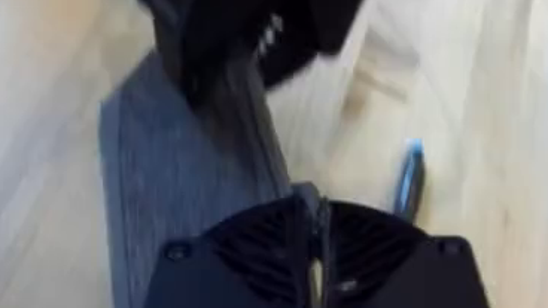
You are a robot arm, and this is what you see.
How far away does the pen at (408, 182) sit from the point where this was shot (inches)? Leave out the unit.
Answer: 14.2
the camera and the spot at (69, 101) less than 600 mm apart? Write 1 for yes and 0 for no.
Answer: 1
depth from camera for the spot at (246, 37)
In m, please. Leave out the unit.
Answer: 0.231
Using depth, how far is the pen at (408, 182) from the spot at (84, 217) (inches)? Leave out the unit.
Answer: 7.9
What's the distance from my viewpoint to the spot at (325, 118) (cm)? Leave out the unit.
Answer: 35.9
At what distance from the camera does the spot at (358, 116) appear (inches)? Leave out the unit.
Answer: 14.5
